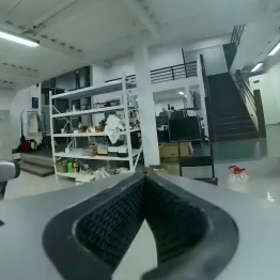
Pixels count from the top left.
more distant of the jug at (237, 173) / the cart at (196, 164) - the cart
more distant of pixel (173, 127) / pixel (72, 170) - pixel (173, 127)
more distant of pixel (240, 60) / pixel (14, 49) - pixel (240, 60)
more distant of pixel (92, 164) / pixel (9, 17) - pixel (92, 164)
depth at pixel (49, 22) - 2.00 m
